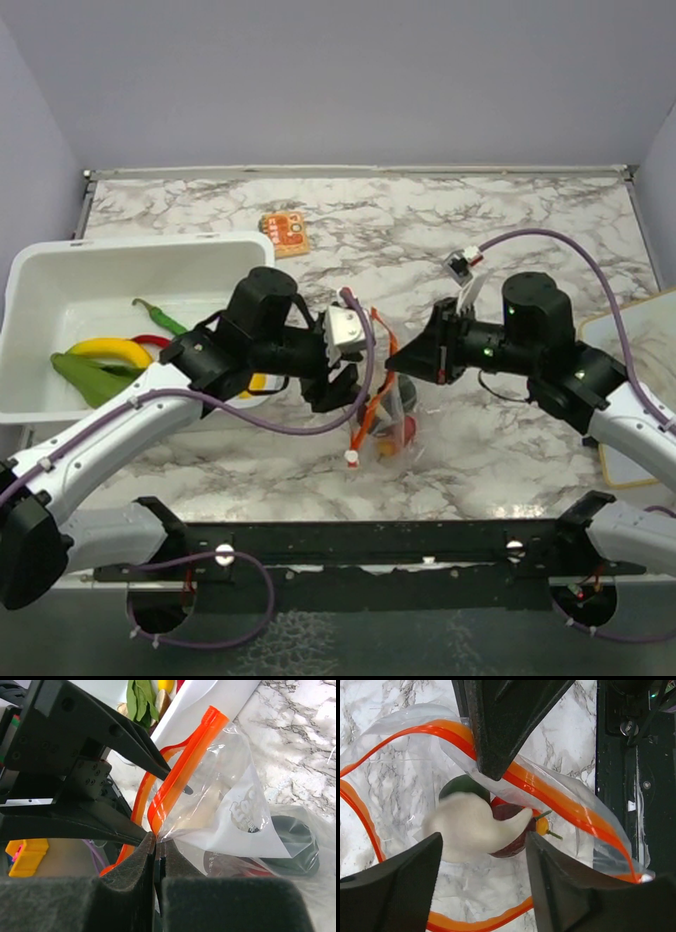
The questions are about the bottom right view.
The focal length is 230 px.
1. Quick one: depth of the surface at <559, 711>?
39.1 cm
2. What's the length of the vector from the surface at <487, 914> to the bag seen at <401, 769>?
25.0 cm
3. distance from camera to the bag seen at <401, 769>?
34.6 cm
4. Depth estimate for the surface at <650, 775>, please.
36.8 cm
